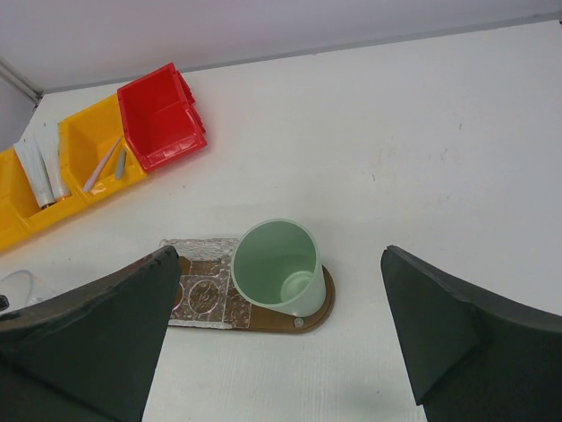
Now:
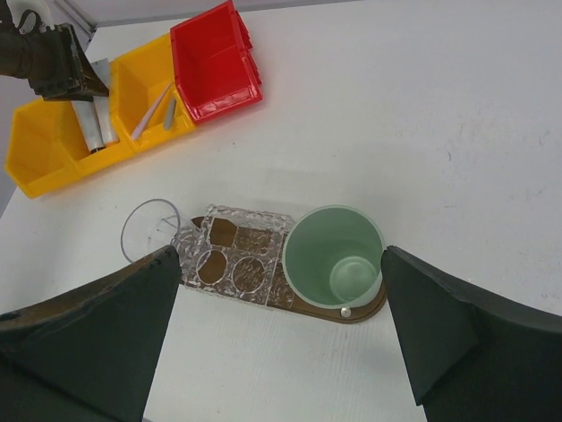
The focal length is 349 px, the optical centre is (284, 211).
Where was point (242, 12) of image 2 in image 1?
[183, 73]
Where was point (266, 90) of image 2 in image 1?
[210, 137]
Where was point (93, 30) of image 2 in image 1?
[39, 97]
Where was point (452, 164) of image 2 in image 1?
[376, 183]
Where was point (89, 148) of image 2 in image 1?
[40, 204]
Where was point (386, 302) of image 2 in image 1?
[335, 310]
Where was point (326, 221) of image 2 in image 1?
[268, 236]
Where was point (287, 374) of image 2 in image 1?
[252, 394]
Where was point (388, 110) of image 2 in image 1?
[318, 144]
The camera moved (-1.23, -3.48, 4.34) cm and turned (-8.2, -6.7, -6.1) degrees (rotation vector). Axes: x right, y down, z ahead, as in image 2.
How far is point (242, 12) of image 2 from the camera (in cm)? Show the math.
Same point in image 1: (183, 73)
Lens distortion: small
Corrected for the turn = (183, 73) rotated by (8.2, 6.7, 6.1) degrees = (239, 7)
Parallax in y = 7 - 12 = -5 px, too small to triangulate
Depth by eye: about 68.6 cm
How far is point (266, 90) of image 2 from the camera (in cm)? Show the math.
Same point in image 1: (210, 137)
Lens distortion: small
Corrected for the turn = (210, 137) rotated by (8.2, 6.7, 6.1) degrees = (261, 79)
Parallax in y = 79 - 90 = -11 px
Pixels from centre = 79 - 211 = -132 px
Depth = (focal length * move down - pixels from centre * move ahead) / parallax = (349 * (-3.48) - (-132) * 4.34) / (-11) = (-1214.52 - (-572.88)) / (-11) = -641.64 / (-11) = 58.3 cm
